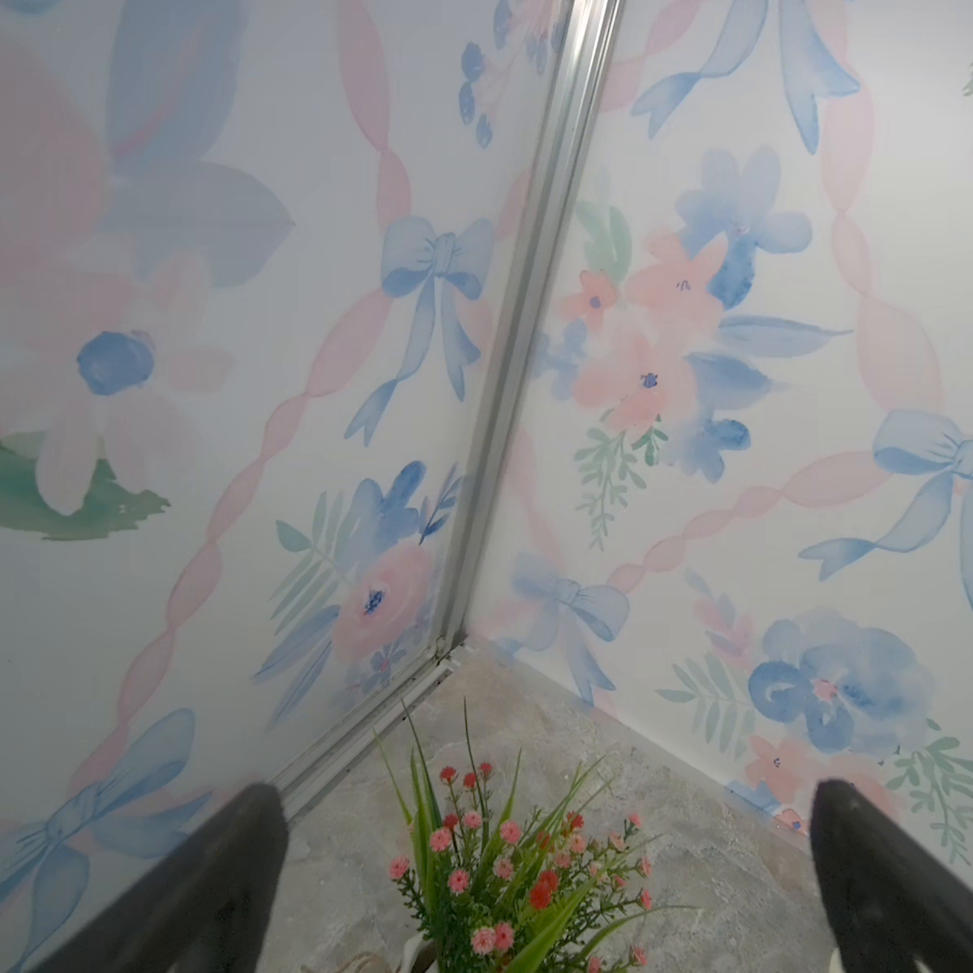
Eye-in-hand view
sideways + vertical offset from gripper axis to the potted gypsophila
A) left by 0.015 metres / up by 0.193 metres
B) left by 0.015 metres / down by 0.193 metres
=> B) left by 0.015 metres / down by 0.193 metres
how far till the fingertips are even with the potted gypsophila
A) 0.092 metres
B) 0.054 metres
=> A) 0.092 metres
